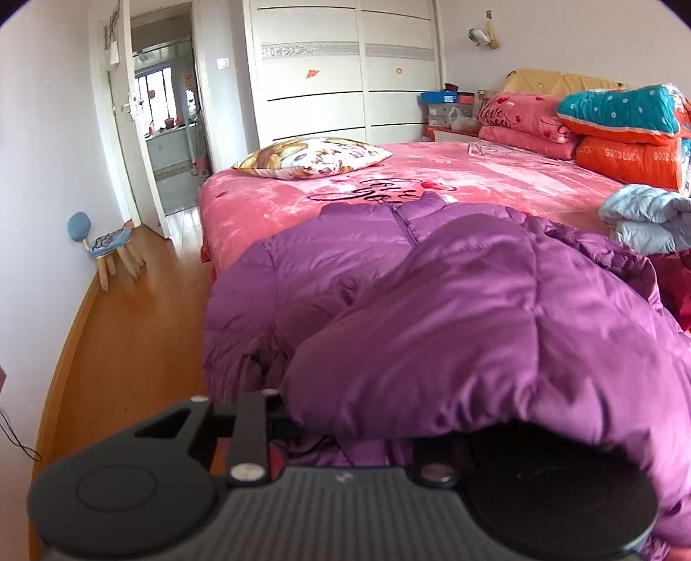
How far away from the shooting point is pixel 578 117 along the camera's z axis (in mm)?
921

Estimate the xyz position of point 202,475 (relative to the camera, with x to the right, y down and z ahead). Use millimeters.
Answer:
(-29, 36, 55)

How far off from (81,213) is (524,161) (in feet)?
7.162

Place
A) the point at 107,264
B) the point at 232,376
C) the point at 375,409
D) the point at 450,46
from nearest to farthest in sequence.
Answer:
1. the point at 375,409
2. the point at 232,376
3. the point at 107,264
4. the point at 450,46

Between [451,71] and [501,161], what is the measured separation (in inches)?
65.14

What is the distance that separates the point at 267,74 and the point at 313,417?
7.524 ft

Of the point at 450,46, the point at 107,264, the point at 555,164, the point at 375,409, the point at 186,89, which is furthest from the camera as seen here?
the point at 186,89

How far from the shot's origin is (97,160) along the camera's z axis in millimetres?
1679

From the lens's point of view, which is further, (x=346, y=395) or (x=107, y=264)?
(x=107, y=264)

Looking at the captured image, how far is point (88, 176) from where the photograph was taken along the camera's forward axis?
1509 millimetres

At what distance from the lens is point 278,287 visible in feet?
1.110

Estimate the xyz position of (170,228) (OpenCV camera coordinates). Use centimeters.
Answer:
(-125.6, -52.4, 207.1)

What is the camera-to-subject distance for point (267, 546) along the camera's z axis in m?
0.041

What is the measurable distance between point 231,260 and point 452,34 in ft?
8.471

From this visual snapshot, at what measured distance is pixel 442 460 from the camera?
66 mm

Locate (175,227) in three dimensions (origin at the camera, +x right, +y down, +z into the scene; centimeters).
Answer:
(-121.9, -53.7, 208.6)

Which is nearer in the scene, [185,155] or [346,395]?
[346,395]

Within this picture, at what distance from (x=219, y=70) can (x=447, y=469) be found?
106.97 inches

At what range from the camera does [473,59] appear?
172.8 cm

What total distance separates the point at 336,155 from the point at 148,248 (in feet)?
5.350

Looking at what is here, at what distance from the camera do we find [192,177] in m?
2.939

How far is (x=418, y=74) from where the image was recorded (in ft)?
6.688

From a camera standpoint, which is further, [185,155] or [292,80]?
[185,155]
